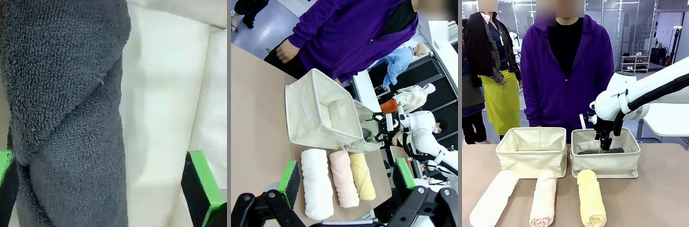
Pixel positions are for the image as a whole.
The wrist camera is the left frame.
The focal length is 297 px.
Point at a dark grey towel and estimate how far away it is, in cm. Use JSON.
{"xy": [67, 107], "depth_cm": 16.3}
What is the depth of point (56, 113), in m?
0.162
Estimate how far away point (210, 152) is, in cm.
24.8
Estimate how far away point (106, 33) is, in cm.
15.9
